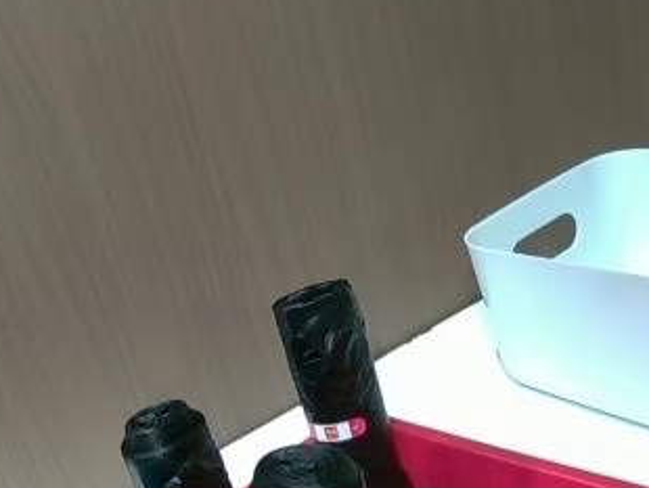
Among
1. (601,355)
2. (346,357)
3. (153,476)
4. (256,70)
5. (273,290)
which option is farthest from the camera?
(273,290)

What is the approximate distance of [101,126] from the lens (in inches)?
21.52

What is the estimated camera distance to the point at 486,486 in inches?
17.33

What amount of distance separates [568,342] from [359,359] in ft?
0.629

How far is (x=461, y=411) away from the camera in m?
0.622

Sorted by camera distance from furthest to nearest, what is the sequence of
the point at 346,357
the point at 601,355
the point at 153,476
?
the point at 601,355
the point at 346,357
the point at 153,476

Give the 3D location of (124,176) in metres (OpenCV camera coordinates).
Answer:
(-0.139, -0.047, 0.562)

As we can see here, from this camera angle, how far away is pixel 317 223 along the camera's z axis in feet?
2.167

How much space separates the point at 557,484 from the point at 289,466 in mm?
168

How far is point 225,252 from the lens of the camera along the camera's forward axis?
617mm

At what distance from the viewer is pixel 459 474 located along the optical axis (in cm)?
45.1

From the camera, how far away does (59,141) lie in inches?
20.94

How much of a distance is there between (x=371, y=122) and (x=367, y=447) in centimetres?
30.7

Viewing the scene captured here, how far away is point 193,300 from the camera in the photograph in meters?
0.609

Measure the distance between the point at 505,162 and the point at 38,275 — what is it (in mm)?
428

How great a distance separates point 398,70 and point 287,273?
7.34 inches

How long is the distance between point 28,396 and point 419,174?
36.5cm

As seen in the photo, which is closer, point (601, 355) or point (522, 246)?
point (601, 355)

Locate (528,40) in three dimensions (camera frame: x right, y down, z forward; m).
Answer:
(0.175, -0.177, 0.755)

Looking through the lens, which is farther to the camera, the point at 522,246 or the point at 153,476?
the point at 522,246

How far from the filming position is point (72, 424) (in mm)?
569

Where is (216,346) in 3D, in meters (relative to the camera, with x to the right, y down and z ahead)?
(-0.083, 0.079, 0.628)
